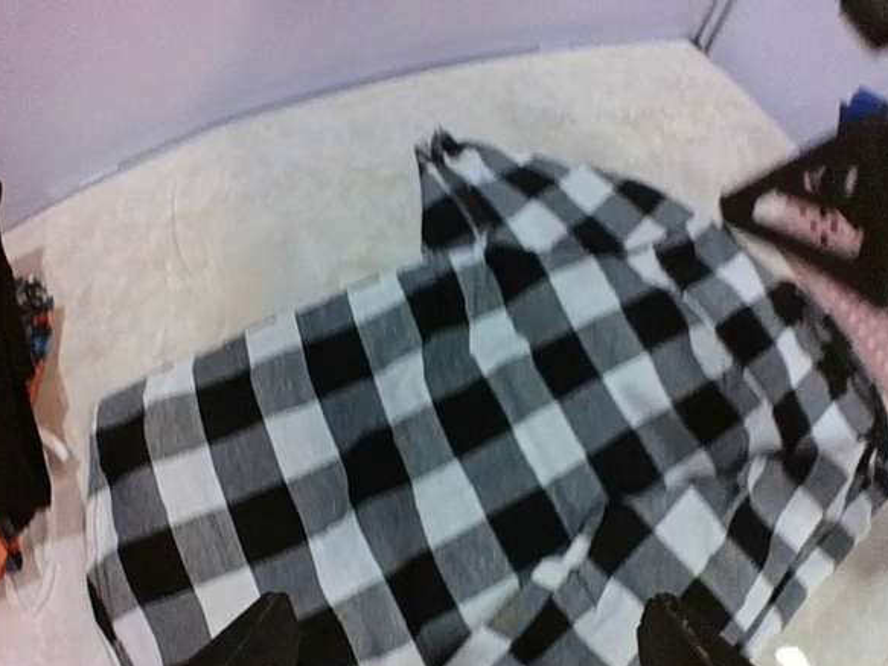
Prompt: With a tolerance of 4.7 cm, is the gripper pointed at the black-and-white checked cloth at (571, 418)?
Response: no

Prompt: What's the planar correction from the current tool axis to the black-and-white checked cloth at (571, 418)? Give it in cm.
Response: It's 6.8 cm right and 8.8 cm down in the gripper's frame.

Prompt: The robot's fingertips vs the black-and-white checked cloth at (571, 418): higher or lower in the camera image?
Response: In the camera image, the robot's fingertips appear lower than the black-and-white checked cloth at (571, 418).

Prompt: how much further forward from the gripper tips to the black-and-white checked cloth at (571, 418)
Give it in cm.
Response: I'd say 22.2 cm.

